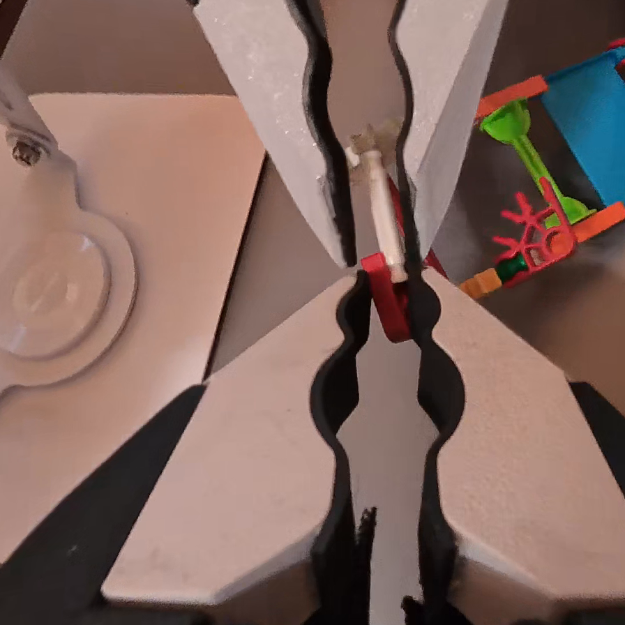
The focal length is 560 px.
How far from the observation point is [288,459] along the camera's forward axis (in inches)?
3.18

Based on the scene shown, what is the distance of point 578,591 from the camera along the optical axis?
0.192ft

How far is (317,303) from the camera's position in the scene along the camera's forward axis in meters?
0.118

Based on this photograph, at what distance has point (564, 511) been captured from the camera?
6.8 centimetres

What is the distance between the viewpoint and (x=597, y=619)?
56 millimetres

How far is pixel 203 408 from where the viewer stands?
92 mm

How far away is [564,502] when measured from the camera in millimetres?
69

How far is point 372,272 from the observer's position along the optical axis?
0.137 m
